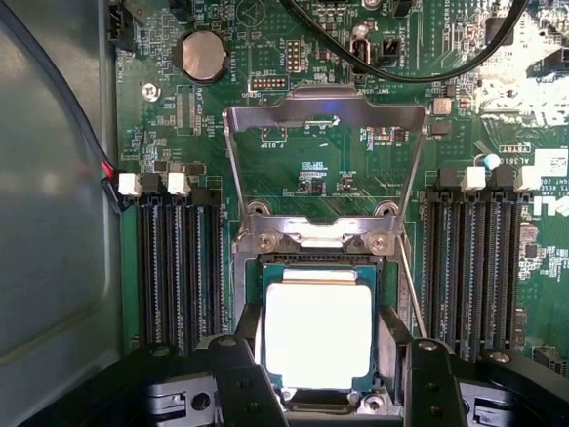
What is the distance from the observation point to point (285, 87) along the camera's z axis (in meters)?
0.166

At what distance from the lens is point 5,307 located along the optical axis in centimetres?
11.5

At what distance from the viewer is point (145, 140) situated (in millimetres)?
172

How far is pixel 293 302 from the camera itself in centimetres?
14.4

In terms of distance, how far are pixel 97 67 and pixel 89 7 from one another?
23 mm

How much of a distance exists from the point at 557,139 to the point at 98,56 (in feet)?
0.646

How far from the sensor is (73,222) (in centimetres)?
14.8

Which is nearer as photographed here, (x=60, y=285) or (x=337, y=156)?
(x=60, y=285)

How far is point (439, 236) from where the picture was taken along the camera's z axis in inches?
6.36

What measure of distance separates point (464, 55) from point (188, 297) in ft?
0.518

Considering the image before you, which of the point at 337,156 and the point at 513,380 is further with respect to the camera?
the point at 337,156

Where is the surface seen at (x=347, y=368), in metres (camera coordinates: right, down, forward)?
(0.024, 0.058, 0.143)

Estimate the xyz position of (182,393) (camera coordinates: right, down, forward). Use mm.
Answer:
(-25, 45, 95)

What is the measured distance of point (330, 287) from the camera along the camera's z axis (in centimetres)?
14.4

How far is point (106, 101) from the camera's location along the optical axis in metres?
0.168

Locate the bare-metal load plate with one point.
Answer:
(326, 110)

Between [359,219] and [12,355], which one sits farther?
[359,219]

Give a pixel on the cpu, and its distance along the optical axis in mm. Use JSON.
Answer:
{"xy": [318, 311], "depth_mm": 143}

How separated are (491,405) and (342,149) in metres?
0.107
